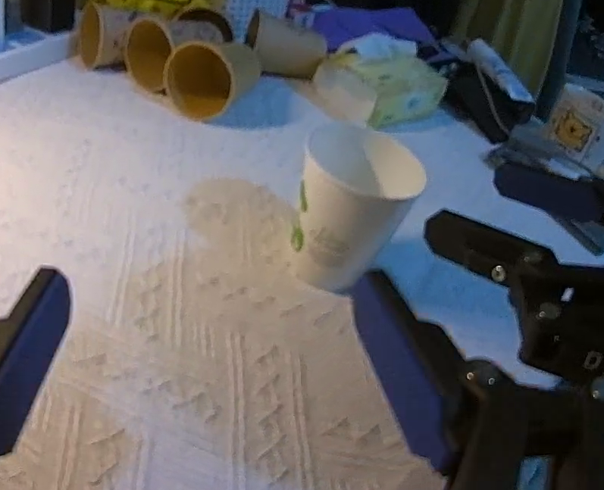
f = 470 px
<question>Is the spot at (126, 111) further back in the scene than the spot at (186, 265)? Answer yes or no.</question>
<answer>yes</answer>
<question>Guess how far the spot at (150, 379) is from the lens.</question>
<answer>about 8.2 in</answer>
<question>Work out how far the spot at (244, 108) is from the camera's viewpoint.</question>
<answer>about 16.7 in</answer>
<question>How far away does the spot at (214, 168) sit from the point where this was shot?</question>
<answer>about 13.6 in</answer>
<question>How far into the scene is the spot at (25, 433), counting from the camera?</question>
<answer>about 6.5 in</answer>
